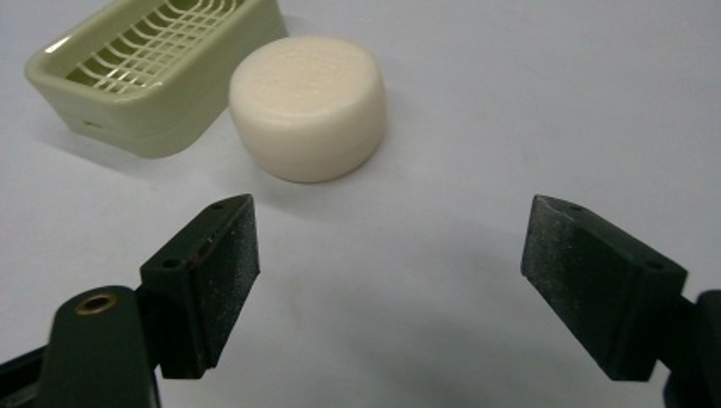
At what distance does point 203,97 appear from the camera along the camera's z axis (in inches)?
7.13

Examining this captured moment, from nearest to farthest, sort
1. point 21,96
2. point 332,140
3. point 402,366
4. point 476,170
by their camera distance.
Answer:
point 402,366 → point 332,140 → point 476,170 → point 21,96

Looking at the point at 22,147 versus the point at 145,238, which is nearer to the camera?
the point at 145,238

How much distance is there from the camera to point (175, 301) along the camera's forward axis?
0.063 metres

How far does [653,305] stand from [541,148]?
115mm

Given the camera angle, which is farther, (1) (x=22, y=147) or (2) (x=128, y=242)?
(1) (x=22, y=147)

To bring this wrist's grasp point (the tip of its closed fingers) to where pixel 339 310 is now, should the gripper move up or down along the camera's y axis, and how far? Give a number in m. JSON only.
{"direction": "down", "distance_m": 0.031}

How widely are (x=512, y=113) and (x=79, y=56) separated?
0.225 m

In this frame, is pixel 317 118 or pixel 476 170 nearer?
pixel 317 118

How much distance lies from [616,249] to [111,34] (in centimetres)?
25.3

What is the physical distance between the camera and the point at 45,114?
0.207 metres

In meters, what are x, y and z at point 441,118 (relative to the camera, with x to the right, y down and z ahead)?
(0.040, -0.042, 0.181)

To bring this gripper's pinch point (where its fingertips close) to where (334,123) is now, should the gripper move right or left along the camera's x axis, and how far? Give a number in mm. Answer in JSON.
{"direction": "left", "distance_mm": 18}

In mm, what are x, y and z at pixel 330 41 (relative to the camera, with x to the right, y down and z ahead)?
(-13, -71, 161)

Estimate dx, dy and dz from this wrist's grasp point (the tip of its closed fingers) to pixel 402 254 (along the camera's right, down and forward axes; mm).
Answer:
(7, 13, 29)

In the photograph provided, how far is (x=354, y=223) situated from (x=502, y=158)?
72 millimetres

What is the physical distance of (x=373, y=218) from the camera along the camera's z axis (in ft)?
0.497

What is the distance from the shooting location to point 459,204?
15.2 centimetres

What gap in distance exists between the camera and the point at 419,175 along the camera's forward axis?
0.162 m

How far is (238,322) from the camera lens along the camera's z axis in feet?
0.431

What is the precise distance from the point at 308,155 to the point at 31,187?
142 millimetres

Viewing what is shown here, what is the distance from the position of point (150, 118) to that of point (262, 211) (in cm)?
6.7

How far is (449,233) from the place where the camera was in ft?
0.476

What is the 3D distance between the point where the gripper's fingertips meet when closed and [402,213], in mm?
40

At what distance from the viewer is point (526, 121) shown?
175 millimetres

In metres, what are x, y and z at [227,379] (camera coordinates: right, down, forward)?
(-0.044, 0.058, 0.121)

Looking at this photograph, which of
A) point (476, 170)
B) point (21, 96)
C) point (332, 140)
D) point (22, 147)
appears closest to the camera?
point (332, 140)
